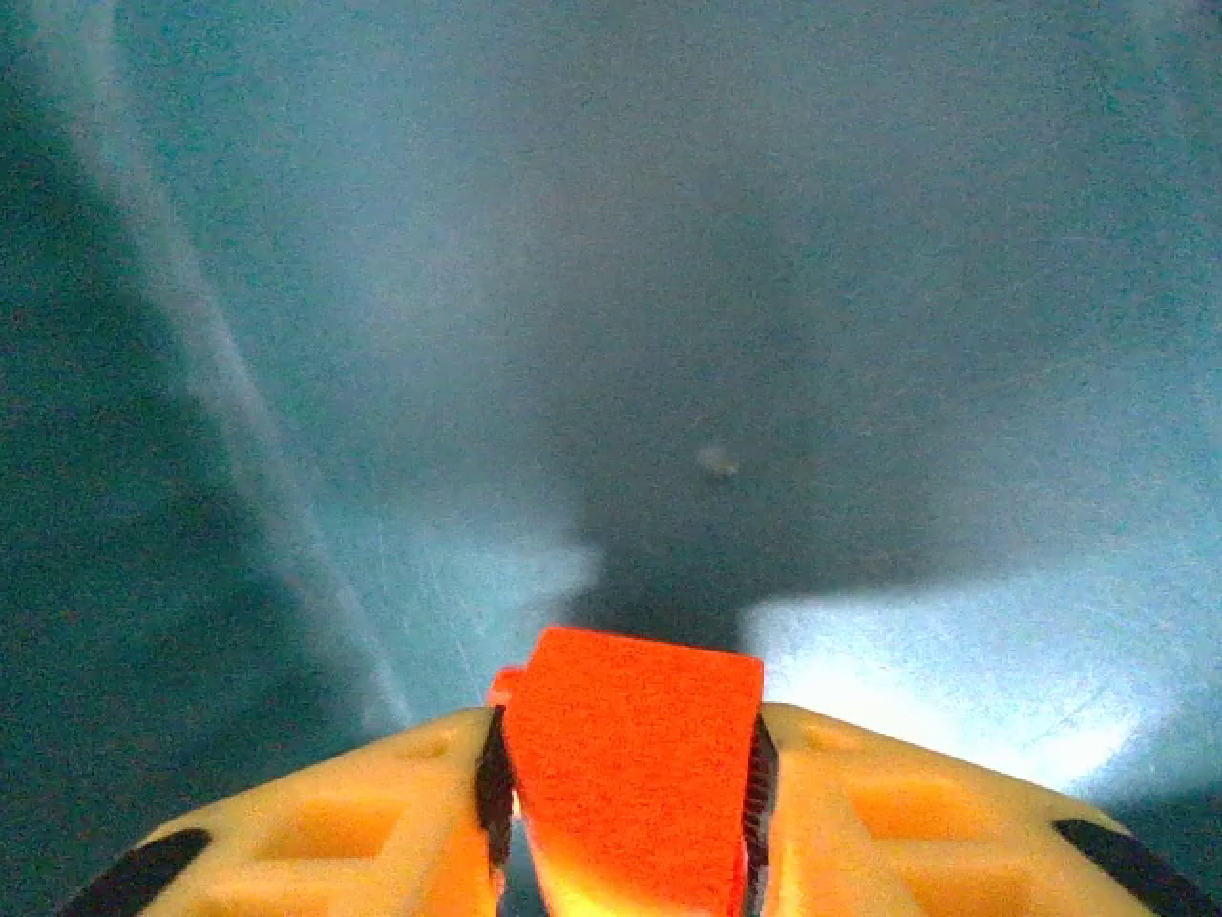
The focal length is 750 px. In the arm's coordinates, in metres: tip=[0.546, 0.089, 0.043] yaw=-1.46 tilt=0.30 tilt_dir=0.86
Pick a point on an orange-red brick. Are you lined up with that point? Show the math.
Orange-red brick: at (629, 717)
Where the gripper would land: (626, 742)
Gap right in the picture ~ 0.002 m
Gap up in the picture ~ 0.008 m
Picture right, in the arm's axes = (cos(yaw), sin(yaw)) = (cos(-1.46), sin(-1.46)) = (0.111, -0.994)
Picture up, in the arm's axes = (-sin(yaw), cos(yaw)) = (0.994, 0.111)
Move = gap right * picture right + gap up * picture up = 0.002 * (0.111, -0.994) + 0.008 * (0.994, 0.111) = (0.008, -0.001) m
New position = tip + move = (0.546, 0.089) + (0.008, -0.001) = (0.554, 0.088) m
Distance to move = sqrt(0.008**2 + (-0.001)**2) = 0.008 m
Lined up (within 0.02 m)? 0.008 < 0.02, so yes
